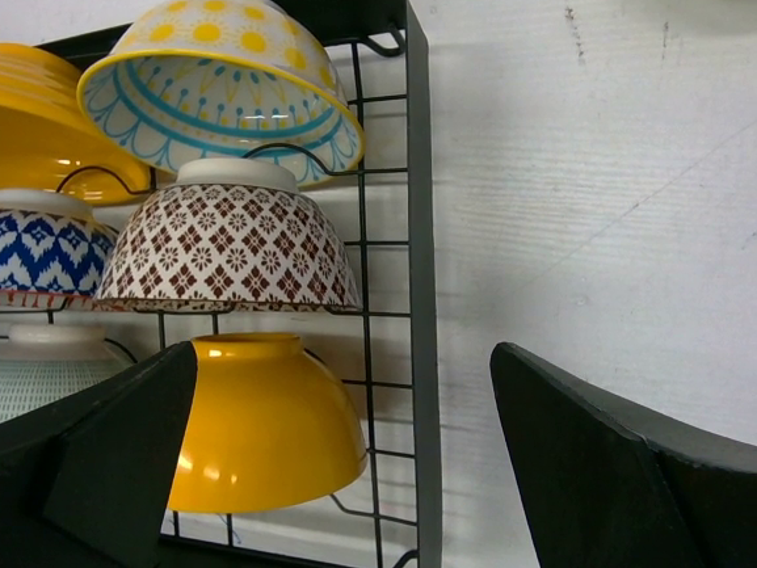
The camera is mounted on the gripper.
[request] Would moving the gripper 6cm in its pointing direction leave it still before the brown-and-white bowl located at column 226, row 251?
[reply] No.
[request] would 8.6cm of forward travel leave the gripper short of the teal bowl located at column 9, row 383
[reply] No.
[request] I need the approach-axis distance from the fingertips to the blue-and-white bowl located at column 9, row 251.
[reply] 7.7cm ahead.
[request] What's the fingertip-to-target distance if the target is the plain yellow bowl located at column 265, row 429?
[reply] The gap is 6.3cm.
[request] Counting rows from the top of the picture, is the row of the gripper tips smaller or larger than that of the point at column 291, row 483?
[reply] The row number is smaller for the gripper tips.
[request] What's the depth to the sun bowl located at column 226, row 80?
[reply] I'd estimate 25.7cm.
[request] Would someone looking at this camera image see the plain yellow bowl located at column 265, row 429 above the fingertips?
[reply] No.
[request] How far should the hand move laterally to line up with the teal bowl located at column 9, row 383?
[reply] For the teal bowl located at column 9, row 383: 15.7cm to the left.
